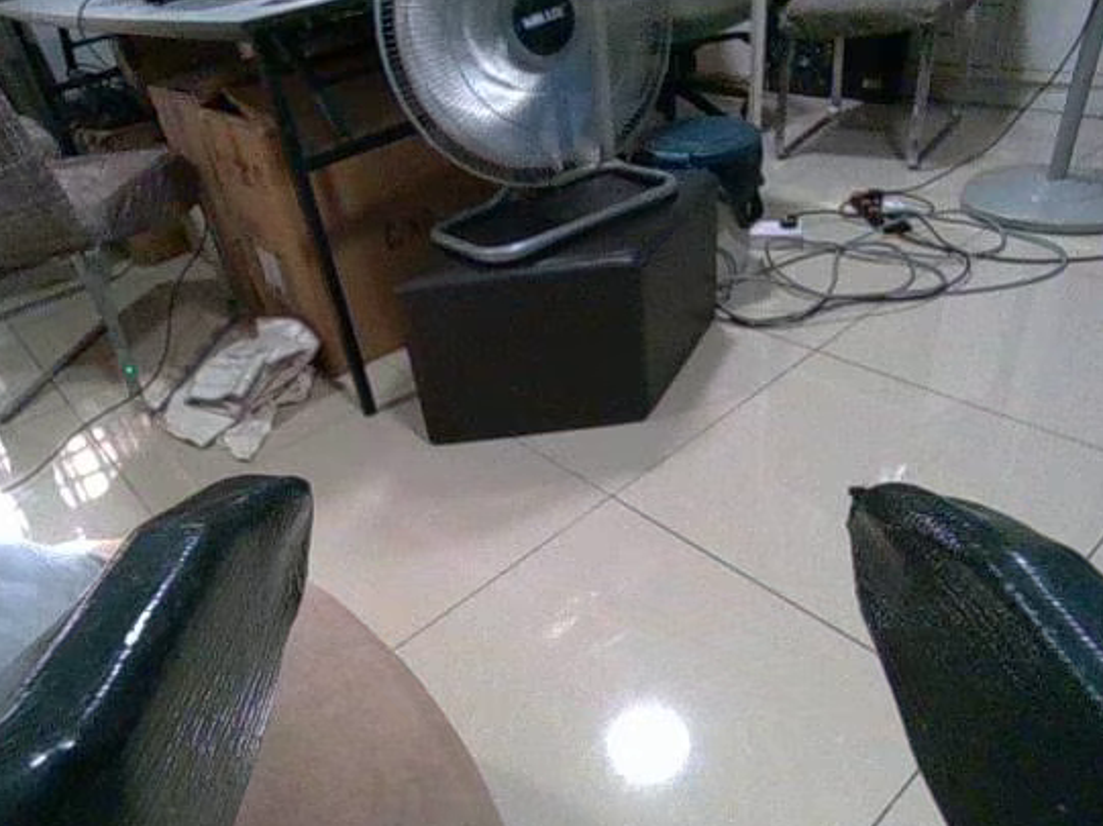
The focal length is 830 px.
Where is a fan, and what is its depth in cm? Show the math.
Location: (524, 47)
Edges: (402, 104), (657, 91)
Span in the image = √((657 − 402)² + (104 − 91)²) = 255 px
True span ≈ 37.5 cm
Distance = focal length × true span ÷ span in the image = 830 × 37.5 ÷ 255 = 122.1 cm
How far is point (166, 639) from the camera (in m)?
0.066
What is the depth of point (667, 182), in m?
1.294
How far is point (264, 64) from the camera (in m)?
1.129
